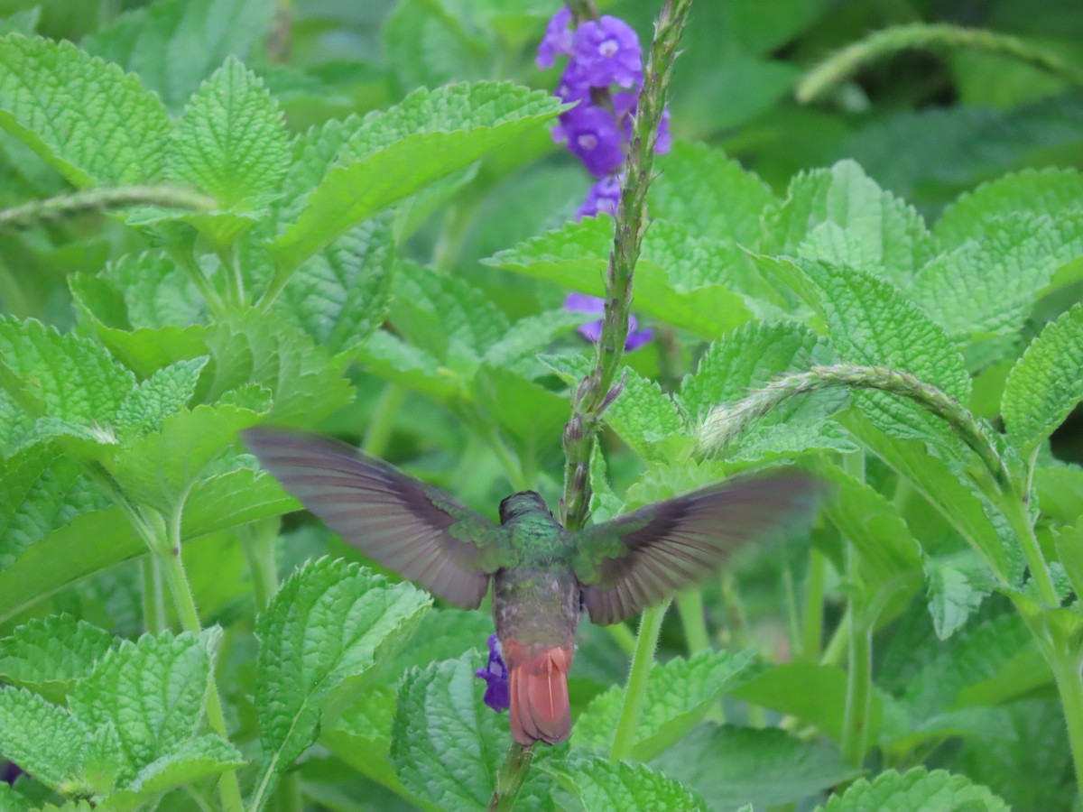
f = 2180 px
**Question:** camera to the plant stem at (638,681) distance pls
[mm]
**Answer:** ~403mm

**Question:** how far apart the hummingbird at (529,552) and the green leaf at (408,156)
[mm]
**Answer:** ~82mm

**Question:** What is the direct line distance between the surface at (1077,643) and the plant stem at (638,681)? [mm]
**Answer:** ~84mm

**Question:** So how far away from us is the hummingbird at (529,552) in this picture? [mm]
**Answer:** ~419mm

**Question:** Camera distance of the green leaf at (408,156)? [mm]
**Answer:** ~431mm

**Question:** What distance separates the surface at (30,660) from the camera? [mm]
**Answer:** ~417mm

